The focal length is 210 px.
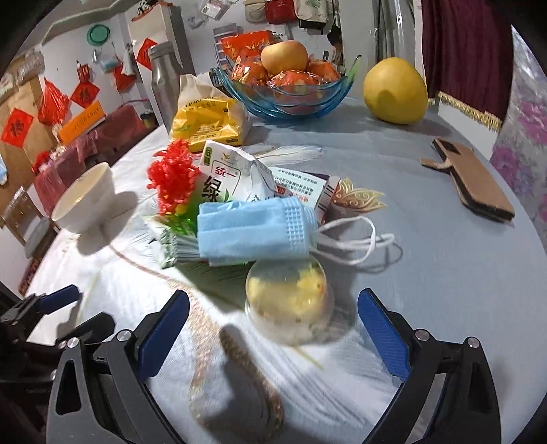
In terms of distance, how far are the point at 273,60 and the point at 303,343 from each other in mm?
380

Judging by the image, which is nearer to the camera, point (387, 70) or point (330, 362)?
point (330, 362)

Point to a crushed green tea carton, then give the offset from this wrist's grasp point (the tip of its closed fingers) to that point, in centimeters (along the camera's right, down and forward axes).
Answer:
(236, 178), offset (-2.8, -7.5, 1.4)

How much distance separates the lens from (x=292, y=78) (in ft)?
0.84

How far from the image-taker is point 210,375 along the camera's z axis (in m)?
0.10

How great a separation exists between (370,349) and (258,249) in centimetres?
9.0

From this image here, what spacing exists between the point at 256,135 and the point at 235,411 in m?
0.34

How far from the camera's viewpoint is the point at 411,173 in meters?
0.21

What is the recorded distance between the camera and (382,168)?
21.5 centimetres

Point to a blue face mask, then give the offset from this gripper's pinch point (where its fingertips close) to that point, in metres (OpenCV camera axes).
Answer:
(253,232), offset (-0.012, -0.036, -0.019)

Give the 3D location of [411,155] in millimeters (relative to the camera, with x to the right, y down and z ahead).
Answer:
(188, -106, 232)

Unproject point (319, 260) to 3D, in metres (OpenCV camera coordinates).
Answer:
(0.032, 0.020, 0.150)

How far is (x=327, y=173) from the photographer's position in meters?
0.22

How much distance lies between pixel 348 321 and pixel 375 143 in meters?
0.25

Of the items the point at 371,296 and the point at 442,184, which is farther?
the point at 442,184

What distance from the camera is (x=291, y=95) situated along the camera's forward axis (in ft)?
0.88

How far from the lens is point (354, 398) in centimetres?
8.6

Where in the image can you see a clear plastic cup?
(291, 301)

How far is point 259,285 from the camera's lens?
114 mm
